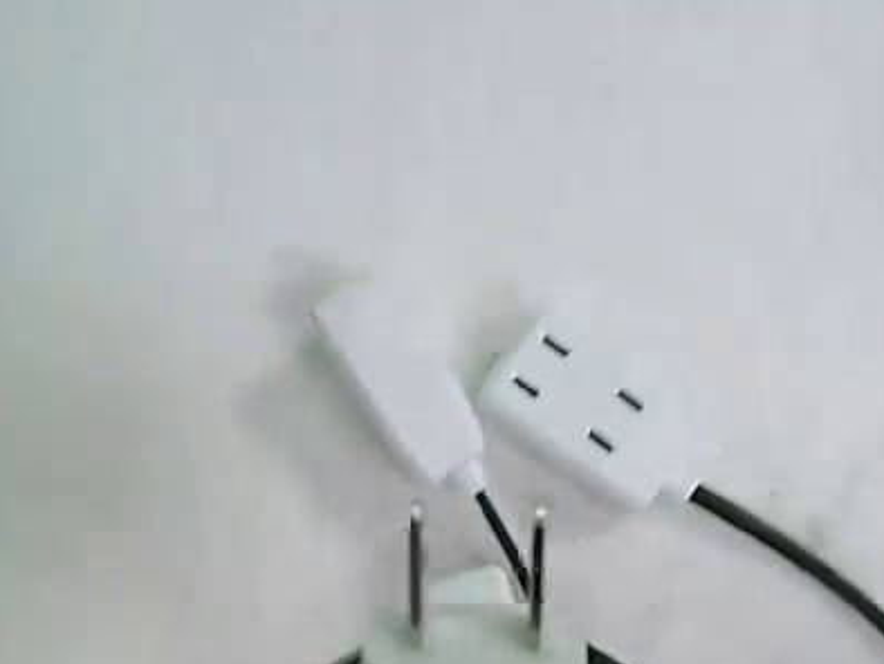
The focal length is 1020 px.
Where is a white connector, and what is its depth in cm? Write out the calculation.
Position in the image: (409, 389)
Edges: (355, 285), (456, 487)
Span in the image = √((456 - 355)² + (487 - 285)²) = 226 px
Physical span ≈ 5.3 cm
Distance = focal length × physical span / span in the image = 1020 × 5.3 / 226 = 23.9 cm
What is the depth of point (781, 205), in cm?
23.7
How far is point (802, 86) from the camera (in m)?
0.24
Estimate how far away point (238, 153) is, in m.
0.24
